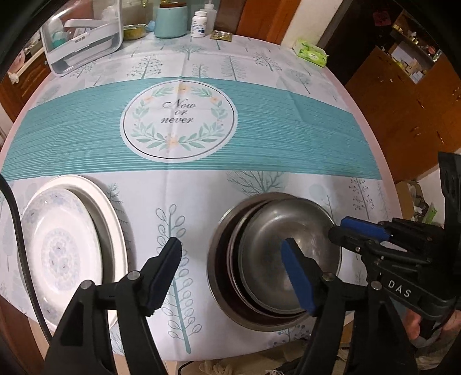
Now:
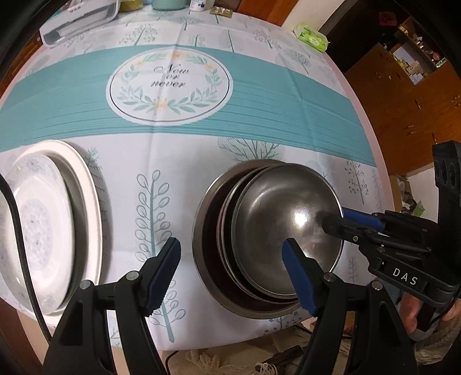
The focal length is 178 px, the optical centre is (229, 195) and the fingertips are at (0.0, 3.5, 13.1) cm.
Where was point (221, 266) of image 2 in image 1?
[231, 287]
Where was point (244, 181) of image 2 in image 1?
[252, 213]
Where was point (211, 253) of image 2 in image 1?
[222, 278]
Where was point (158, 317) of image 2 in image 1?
[176, 331]
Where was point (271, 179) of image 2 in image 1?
[275, 210]
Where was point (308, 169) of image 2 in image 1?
[308, 202]
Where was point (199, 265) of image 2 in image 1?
[213, 288]
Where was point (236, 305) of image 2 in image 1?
[246, 320]
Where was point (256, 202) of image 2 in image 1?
[262, 230]
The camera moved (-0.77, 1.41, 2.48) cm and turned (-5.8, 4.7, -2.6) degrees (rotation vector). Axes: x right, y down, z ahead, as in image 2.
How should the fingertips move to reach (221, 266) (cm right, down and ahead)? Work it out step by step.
Match in image 1: (231, 287)
Lens distortion: small
Without the rotation = (231, 287) rotated by (5.8, -4.7, 2.6) degrees = (213, 265)
Disparity in x = 213 - 221 = -8 px, too small to triangulate
Depth ≈ 12.7 cm
Right of the camera ≈ -0.6 cm
Down from the camera ≈ 5.3 cm
Offset = (right, down, depth) - fingertips = (-0.6, 5.3, 12.7) - (0.0, 3.5, 13.1) = (-0.6, 1.8, -0.4) cm
Between the fingers? maybe
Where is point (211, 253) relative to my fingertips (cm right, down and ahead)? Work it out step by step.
Match in image 1: (222, 278)
Lens distortion: small
Without the rotation = (222, 278) rotated by (5.8, -4.7, 2.6) degrees = (205, 257)
Disparity in x = 205 - 211 = -6 px, too small to triangulate
Depth ≈ 13.0 cm
Right of the camera ≈ -1.4 cm
Down from the camera ≈ 4.4 cm
Offset = (right, down, depth) - fingertips = (-1.4, 4.4, 13.0) - (0.0, 3.5, 13.1) = (-1.4, 0.9, -0.1) cm
Between the fingers? yes
